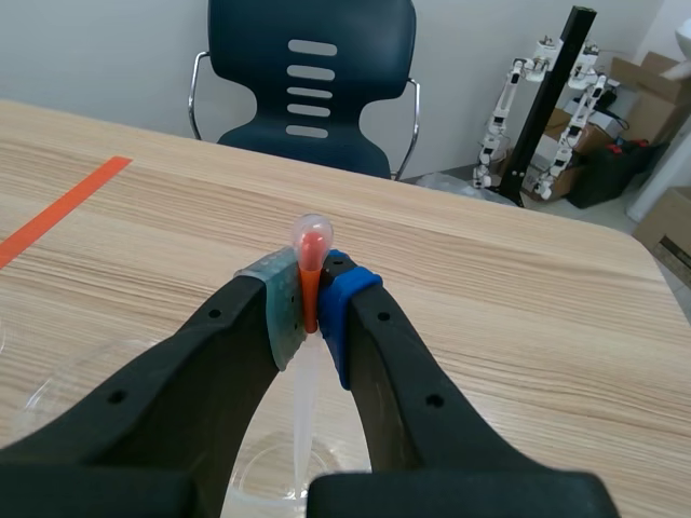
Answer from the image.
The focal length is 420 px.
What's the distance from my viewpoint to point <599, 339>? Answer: 32.8 cm.
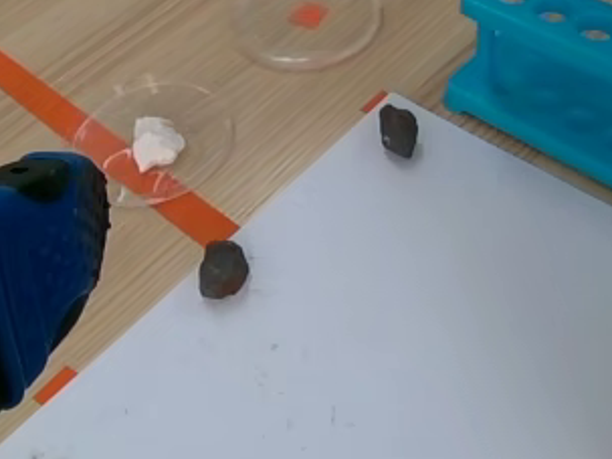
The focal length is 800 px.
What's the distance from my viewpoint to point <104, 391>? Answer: 35.3 cm.
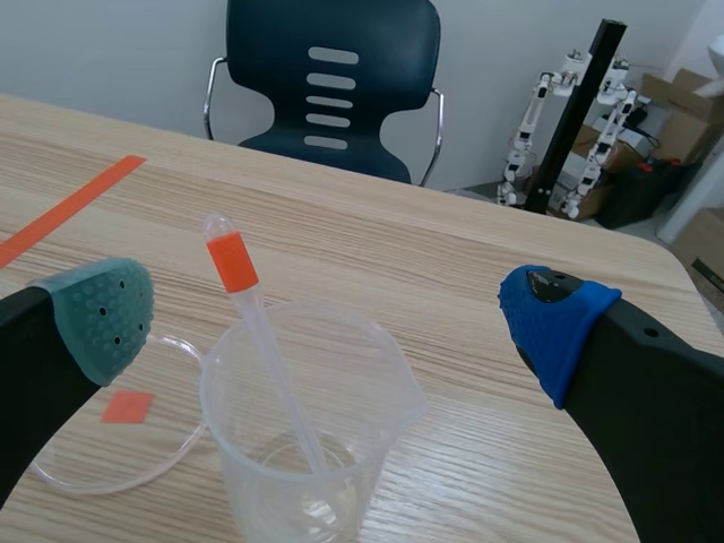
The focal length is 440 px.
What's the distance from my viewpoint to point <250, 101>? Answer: 112.8 cm.
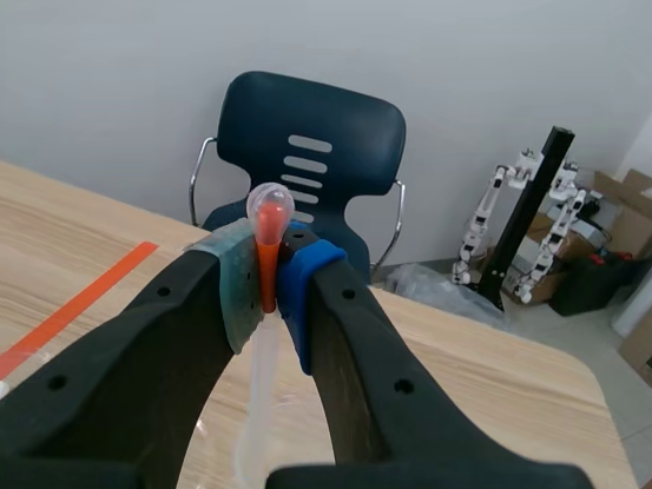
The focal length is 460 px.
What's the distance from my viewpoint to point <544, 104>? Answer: 164.0 cm.
